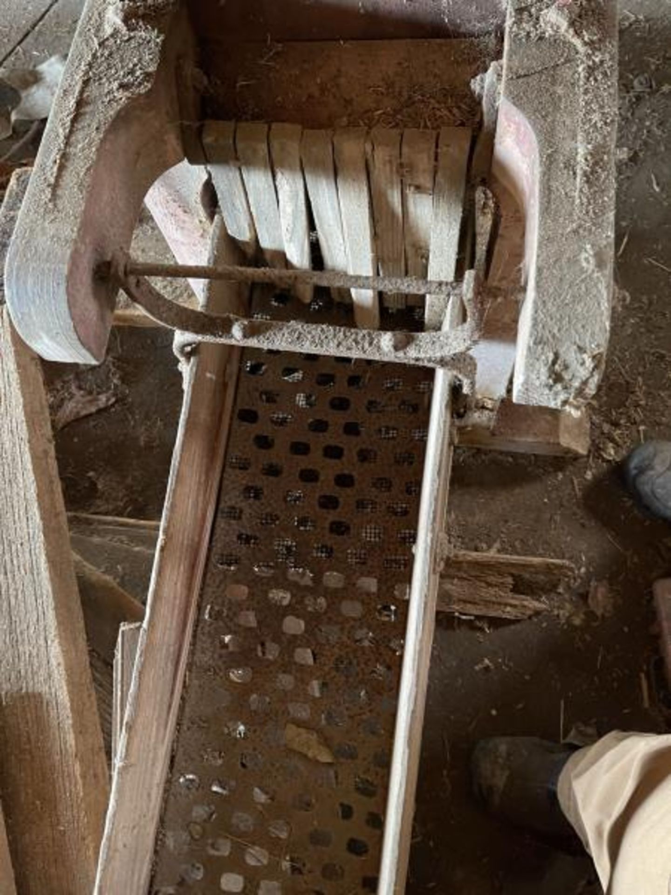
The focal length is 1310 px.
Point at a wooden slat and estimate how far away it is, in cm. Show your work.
Pixel: (446, 215)
Endpoints: (433, 327), (456, 127)
Size in pixels = sqrt((456 - 433)^2 + (327 - 127)^2) = 201 px
Real size: about 16.5 cm
Depth = focal length * real size / size in pixels = 1310 * 16.5 / 201 = 107.5 cm
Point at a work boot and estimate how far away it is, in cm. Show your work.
Pixel: (522, 781)
Endpoints: (485, 739), (570, 836)
Size in pixels = sqrt((570 - 485)^2 + (836 - 739)^2) = 129 px
Real size: about 13.5 cm
Depth = focal length * real size / size in pixels = 1310 * 13.5 / 129 = 137.1 cm
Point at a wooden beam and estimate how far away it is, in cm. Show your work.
Pixel: (529, 431)
Endpoints: (455, 430), (588, 431)
Size in pixels = sqrt((588 - 455)^2 + (431 - 430)^2) = 133 px
Real size: about 14.8 cm
Depth = focal length * real size / size in pixels = 1310 * 14.8 / 133 = 145.8 cm
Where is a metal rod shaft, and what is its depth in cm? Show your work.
Pixel: (290, 278)
Endpoints: (103, 267), (457, 288)
Size in pixels = sqrt((457 - 103)^2 + (288 - 267)^2) = 355 px
Real size: about 27.4 cm
Depth = focal length * real size / size in pixels = 1310 * 27.4 / 355 = 101.1 cm
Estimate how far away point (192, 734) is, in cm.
118.2
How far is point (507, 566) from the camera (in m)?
1.439
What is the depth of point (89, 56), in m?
1.011
